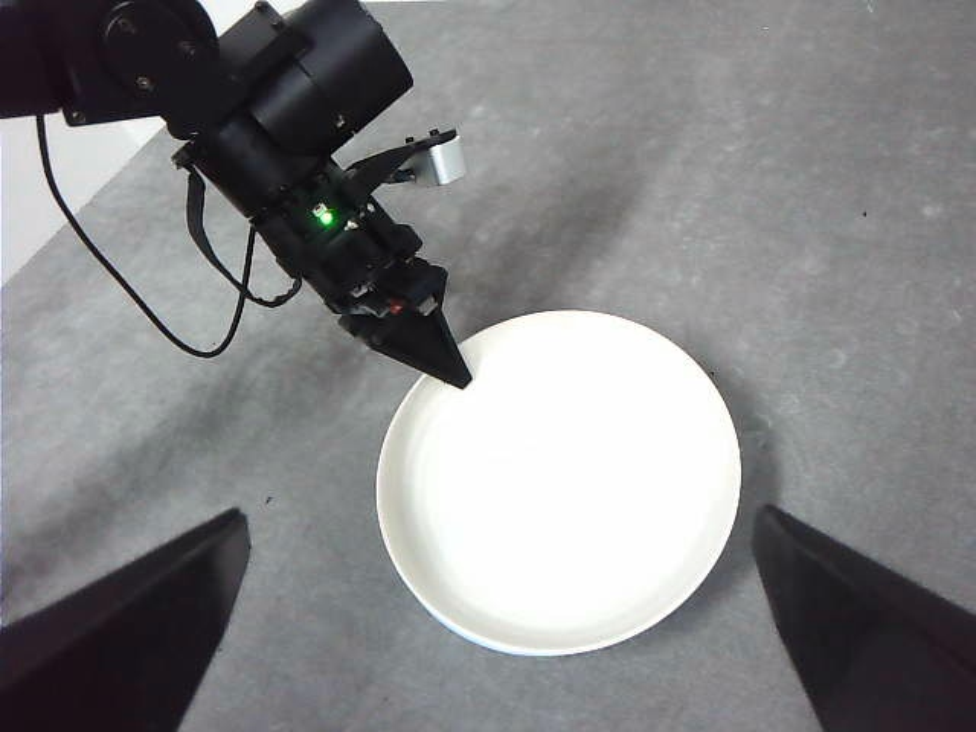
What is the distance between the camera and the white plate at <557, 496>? 16.0 in
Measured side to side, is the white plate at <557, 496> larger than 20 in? no
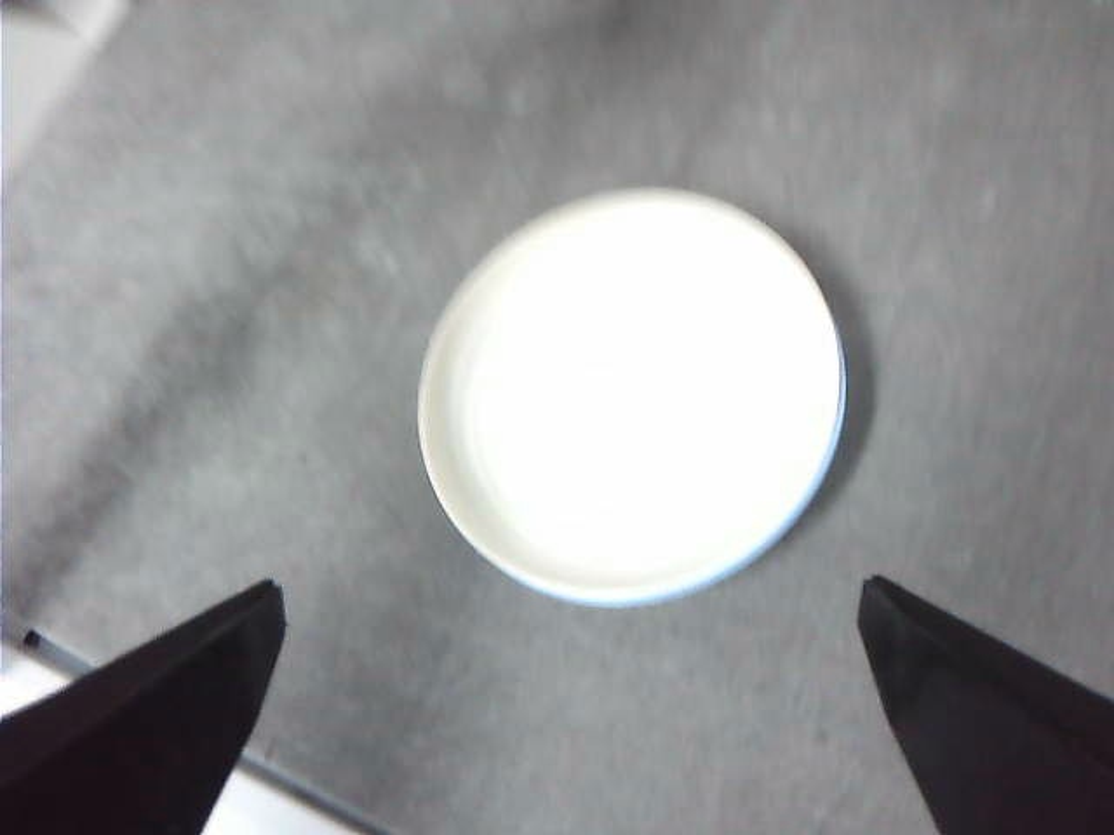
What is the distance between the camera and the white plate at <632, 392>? 15.5 in
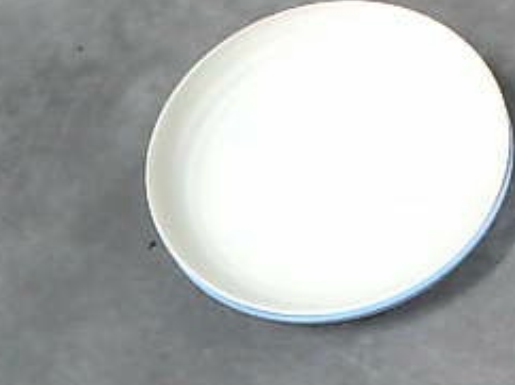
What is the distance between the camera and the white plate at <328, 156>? 21.5 in
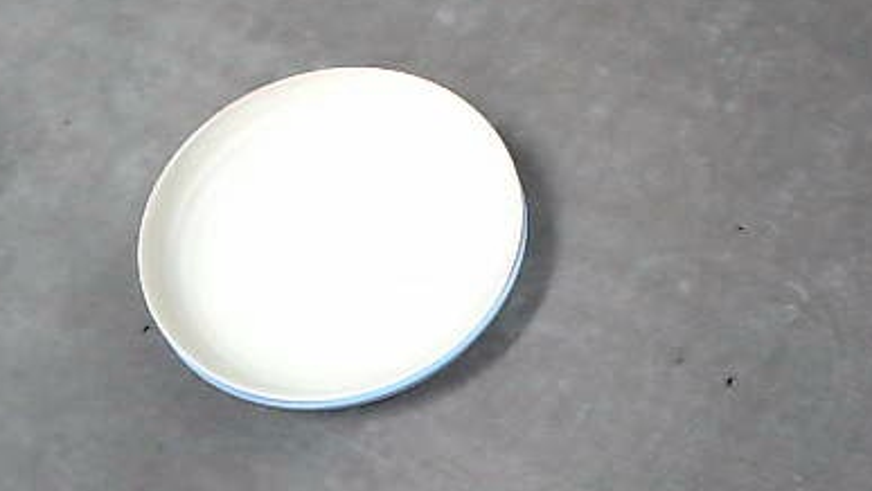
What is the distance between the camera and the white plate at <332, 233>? 21.5 in
